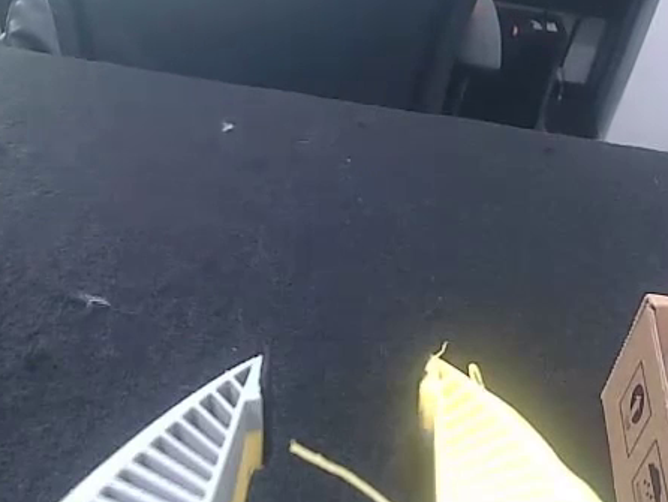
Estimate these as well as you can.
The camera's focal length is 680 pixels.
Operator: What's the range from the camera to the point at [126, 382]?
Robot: 23.6cm
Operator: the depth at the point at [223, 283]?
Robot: 28.2cm
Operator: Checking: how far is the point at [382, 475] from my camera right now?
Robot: 21.9cm
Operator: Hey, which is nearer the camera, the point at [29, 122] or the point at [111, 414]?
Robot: The point at [111, 414]
